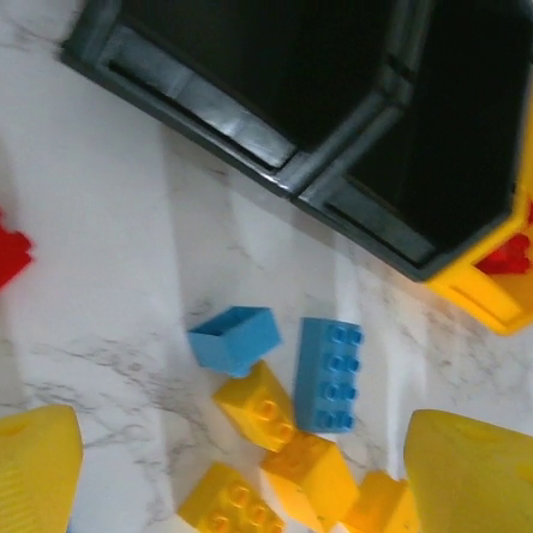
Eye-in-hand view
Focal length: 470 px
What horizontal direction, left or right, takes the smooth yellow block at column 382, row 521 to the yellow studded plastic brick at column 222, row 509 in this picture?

left

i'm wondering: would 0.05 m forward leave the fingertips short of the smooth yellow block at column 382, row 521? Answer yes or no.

Yes

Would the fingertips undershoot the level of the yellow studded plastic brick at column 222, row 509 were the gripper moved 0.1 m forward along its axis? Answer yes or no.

No

